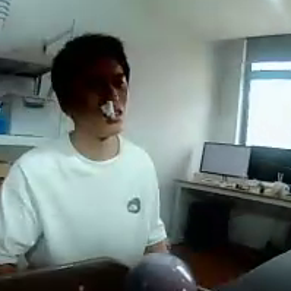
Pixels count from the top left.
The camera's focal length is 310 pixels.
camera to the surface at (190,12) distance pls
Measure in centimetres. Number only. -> 312.0
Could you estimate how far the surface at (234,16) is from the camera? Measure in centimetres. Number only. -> 305.4
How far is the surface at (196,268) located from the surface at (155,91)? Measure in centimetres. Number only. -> 172.0
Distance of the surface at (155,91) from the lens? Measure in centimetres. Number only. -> 303.2
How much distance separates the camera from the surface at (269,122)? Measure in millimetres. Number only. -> 3320
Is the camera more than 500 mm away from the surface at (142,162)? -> Yep
